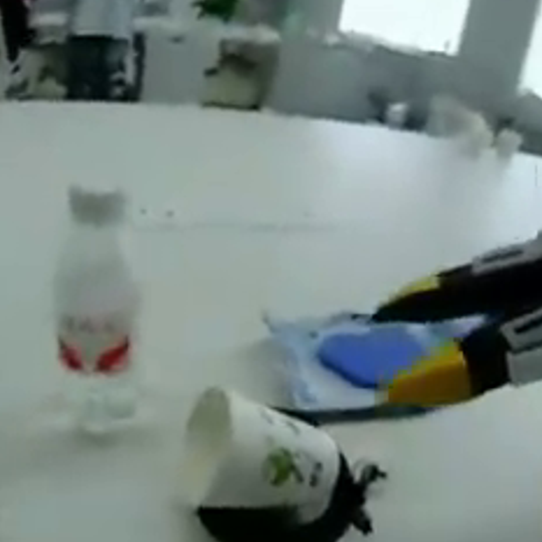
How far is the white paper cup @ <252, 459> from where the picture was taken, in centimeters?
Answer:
25.0 cm
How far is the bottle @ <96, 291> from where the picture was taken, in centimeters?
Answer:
26.3 cm
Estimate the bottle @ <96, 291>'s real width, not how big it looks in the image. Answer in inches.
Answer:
1.8 in
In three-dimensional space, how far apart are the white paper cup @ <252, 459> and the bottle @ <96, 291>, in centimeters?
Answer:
12.5 cm
